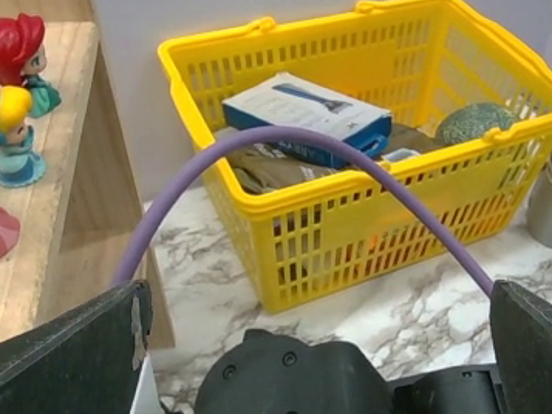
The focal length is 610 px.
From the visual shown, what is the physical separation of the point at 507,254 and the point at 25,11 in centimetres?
67.7

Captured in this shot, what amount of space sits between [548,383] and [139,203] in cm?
50.1

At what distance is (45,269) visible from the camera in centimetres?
28.9

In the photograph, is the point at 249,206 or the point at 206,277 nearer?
the point at 249,206

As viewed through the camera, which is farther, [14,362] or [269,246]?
[269,246]

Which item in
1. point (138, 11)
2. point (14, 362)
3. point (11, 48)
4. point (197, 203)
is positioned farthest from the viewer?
point (197, 203)

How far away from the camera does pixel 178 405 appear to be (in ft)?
2.28

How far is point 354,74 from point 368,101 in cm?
6.0

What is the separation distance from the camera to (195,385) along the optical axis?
71.1cm

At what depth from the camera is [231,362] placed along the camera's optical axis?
0.851ft

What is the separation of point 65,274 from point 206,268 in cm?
29.3

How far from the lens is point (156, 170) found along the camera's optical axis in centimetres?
91.8

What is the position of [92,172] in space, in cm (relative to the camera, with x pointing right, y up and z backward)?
(-15.6, 3.0, -54.0)

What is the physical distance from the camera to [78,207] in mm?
568

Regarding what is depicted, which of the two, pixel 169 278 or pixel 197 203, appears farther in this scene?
pixel 197 203

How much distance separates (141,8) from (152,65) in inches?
3.08

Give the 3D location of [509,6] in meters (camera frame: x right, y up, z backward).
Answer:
(0.389, 0.335, -0.977)

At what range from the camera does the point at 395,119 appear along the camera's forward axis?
3.270ft

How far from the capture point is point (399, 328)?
758mm

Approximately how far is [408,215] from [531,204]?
26.1cm

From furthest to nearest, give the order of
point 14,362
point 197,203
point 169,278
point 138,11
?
point 197,203
point 169,278
point 138,11
point 14,362

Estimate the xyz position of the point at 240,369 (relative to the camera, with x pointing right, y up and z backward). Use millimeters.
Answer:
(-15, -68, -255)

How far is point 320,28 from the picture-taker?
840mm
